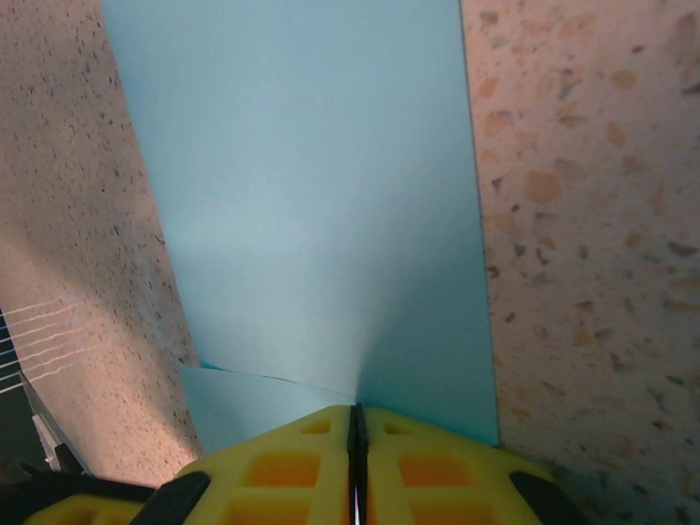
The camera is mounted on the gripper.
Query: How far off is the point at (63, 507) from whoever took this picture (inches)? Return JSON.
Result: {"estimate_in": 4.9}
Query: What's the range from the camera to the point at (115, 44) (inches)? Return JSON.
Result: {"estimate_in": 5.0}
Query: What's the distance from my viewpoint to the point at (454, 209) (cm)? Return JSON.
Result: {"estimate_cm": 6.4}
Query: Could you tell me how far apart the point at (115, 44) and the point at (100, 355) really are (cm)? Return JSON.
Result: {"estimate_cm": 18.5}
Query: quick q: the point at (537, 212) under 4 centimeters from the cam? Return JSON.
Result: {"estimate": false}
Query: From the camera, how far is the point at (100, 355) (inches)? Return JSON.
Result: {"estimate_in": 9.8}
